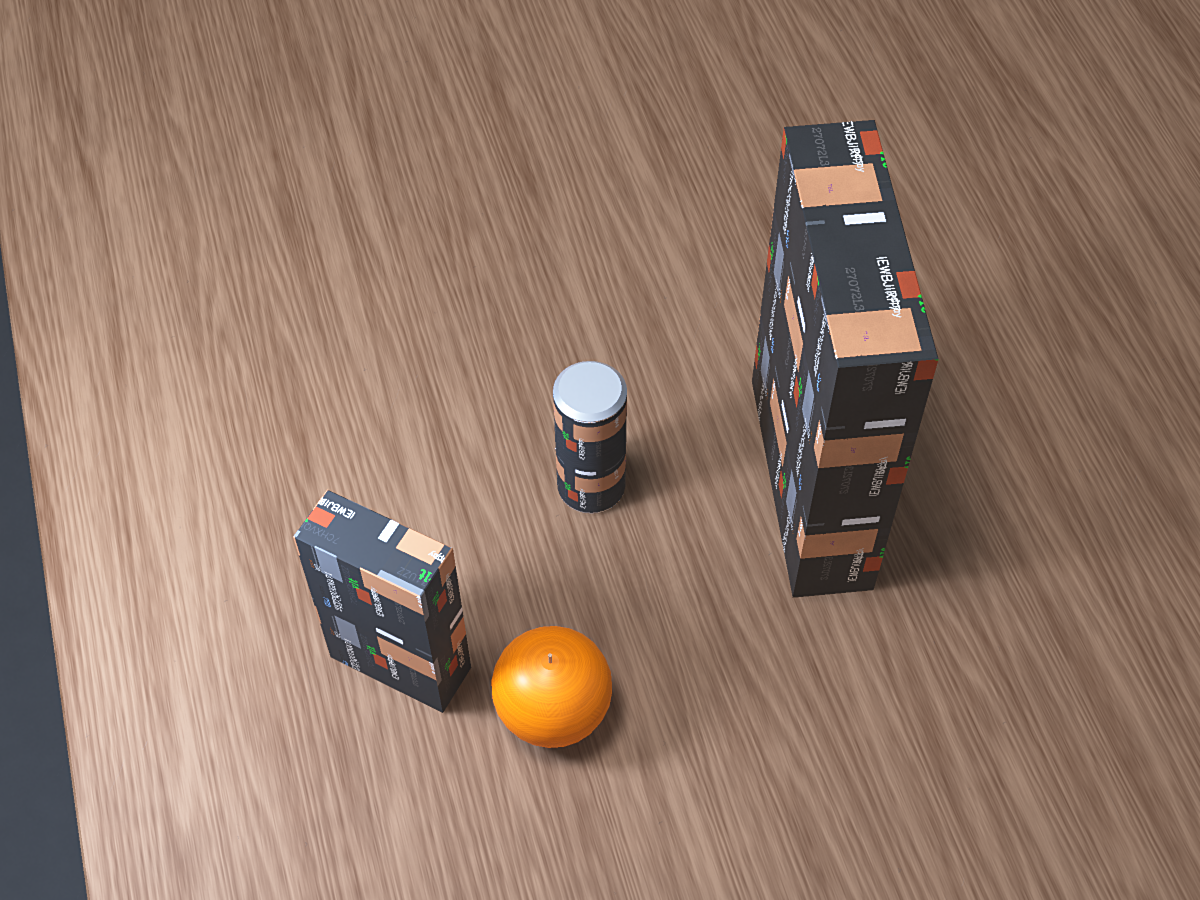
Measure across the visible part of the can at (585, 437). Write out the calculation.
True size ≈ 5.1 cm
Edge pixels: (555, 437), (625, 437)
Size in pixels = 625 − 555 = 70 px
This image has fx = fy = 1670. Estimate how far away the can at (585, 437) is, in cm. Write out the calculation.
Distance = focal length × true size ÷ size in pixels = 1670 × 5.1 ÷ 70 = 121.7 cm
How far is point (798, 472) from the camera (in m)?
1.173
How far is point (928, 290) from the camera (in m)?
1.408
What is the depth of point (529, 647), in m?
1.143
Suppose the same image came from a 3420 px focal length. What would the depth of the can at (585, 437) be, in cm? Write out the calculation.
Distance = focal length × true size ÷ size in pixels = 3420 × 5.1 ÷ 70 = 249.2 cm
